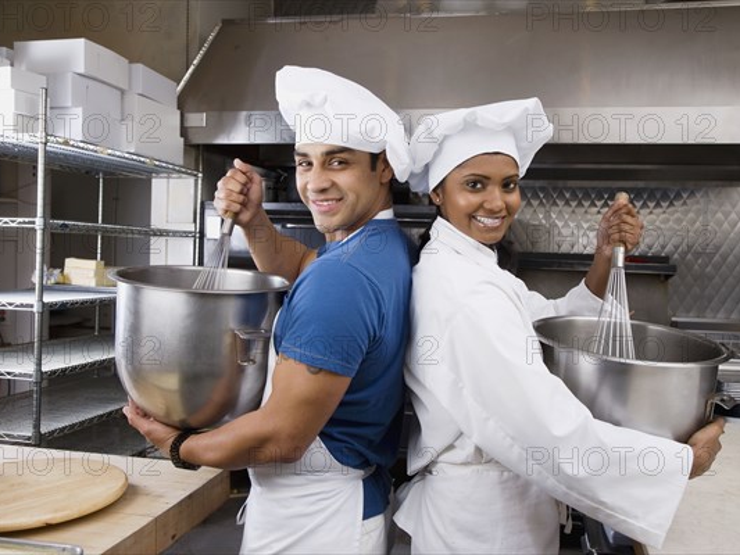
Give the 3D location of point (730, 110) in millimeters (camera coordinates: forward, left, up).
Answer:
(2641, -1604, 743)

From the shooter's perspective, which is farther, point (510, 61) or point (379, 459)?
point (510, 61)

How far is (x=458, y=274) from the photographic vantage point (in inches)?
39.8

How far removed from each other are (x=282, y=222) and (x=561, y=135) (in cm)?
136

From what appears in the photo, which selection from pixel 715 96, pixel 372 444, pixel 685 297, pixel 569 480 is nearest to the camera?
pixel 569 480

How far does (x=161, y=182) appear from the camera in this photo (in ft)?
11.1

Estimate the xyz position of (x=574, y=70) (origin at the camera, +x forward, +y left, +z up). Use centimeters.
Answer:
(283, -97, 98)

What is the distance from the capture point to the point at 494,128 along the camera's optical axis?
1056 mm

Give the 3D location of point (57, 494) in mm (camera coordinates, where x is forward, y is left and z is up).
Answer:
(1005, 513, -357)

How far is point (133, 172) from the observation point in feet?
10.5

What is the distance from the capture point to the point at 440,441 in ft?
3.45

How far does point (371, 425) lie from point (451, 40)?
2.43 meters

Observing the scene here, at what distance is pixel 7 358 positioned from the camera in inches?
101

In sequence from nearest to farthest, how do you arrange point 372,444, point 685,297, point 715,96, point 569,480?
point 569,480, point 372,444, point 715,96, point 685,297

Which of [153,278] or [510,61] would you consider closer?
[153,278]

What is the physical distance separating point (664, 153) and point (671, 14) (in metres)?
0.66

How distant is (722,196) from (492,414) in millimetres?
3034

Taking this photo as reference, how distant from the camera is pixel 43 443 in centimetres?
237

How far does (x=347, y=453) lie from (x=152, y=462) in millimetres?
418

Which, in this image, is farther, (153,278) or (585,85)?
(585,85)

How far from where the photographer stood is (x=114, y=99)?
8.70ft

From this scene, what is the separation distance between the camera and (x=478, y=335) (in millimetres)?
945

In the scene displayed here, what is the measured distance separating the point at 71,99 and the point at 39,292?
0.77m
